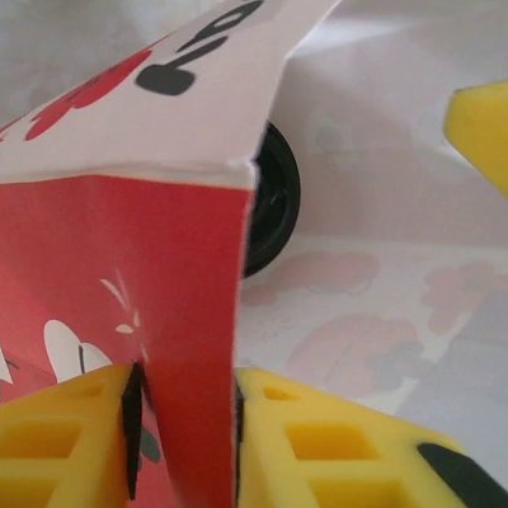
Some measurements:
**If a pan meant to centre the paper bag @ (75,244) went the right way but far too far, which edge of the view would the paper bag @ (75,244) drift toward, left or right?**
right

**A person stands in front of the camera, facing it. Which of their hands, right or left, is nearer to the paper bag @ (75,244)?**
right

